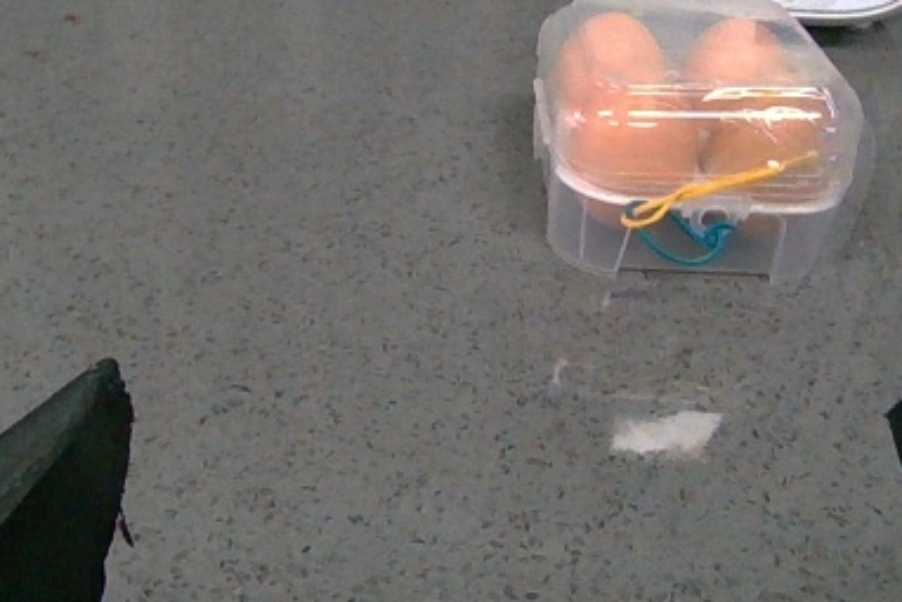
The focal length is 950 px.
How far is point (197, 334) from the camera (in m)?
0.285
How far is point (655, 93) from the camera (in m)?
0.296
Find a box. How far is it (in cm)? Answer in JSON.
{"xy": [700, 126], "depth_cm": 29.6}
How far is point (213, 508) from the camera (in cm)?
23.0
